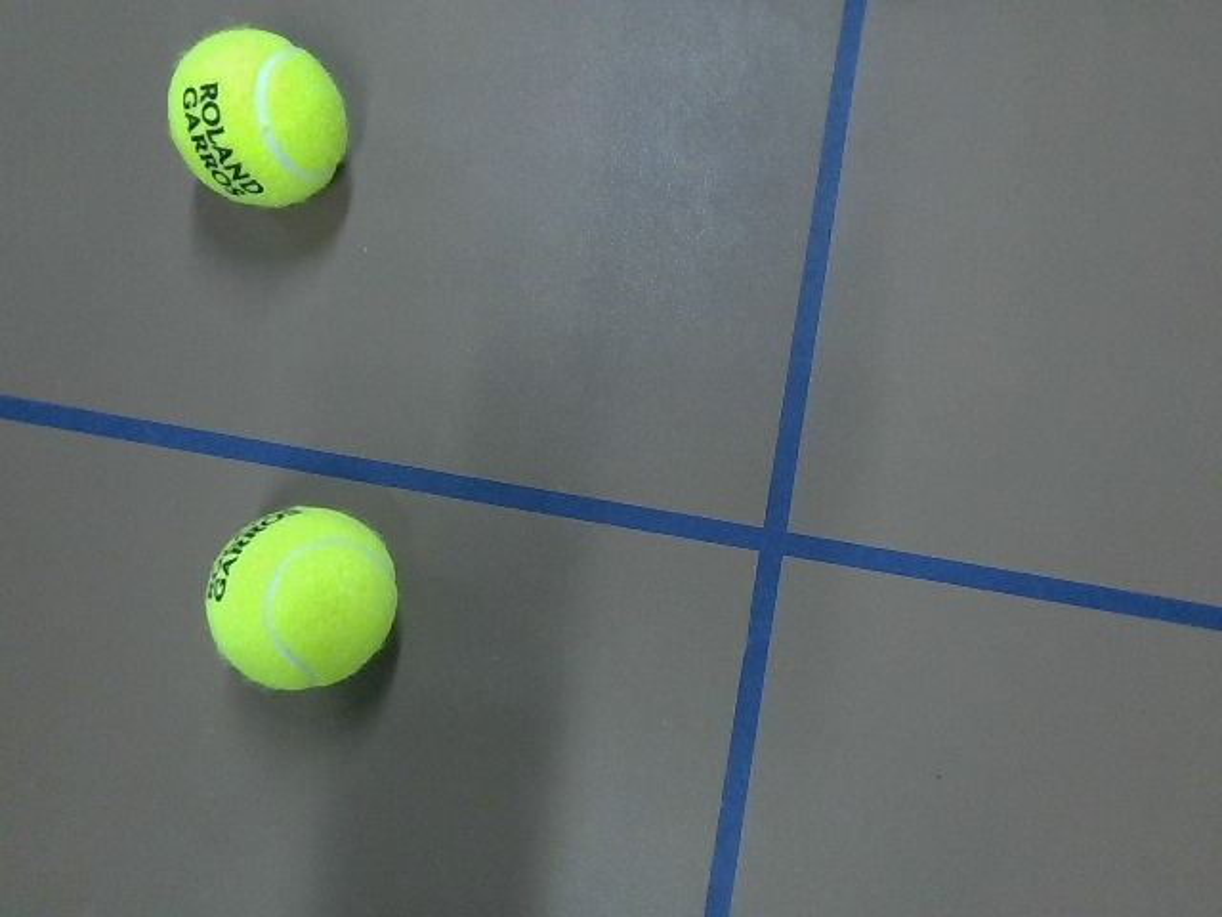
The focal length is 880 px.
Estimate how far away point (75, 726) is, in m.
0.365
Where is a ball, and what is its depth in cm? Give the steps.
Position in the image: (302, 593)
Edge pixels: (207, 597), (396, 597)
Span in the image = 396 − 207 = 189 px
Real span ≈ 6.6 cm
Depth = focal length × real span / span in the image = 880 × 6.6 / 189 = 30.7 cm
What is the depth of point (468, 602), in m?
0.373
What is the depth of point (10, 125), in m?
0.399
